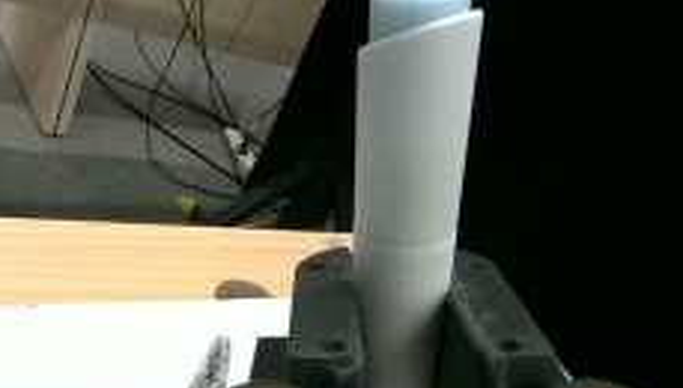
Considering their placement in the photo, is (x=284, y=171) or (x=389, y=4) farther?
(x=284, y=171)

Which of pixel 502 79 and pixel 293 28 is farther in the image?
pixel 293 28

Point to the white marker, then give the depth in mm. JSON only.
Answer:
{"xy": [407, 291], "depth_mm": 90}

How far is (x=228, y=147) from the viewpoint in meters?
2.099

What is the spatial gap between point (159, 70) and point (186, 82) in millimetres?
96

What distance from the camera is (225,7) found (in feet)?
5.741

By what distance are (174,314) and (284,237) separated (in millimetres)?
184

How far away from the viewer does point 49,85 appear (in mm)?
1680

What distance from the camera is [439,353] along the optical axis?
0.314 feet

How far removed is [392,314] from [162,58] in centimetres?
227.9

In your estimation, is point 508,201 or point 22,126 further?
point 22,126

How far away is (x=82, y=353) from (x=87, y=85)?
73.01 inches

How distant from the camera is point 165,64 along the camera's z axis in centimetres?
223.0

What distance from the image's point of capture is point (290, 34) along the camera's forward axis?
188.9 centimetres

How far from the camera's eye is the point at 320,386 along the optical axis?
0.076 meters

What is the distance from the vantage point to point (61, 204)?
1.497 metres

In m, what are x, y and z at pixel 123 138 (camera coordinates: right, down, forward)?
(-0.618, -0.155, 1.849)

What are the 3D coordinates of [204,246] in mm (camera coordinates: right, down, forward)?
(-104, 40, 488)
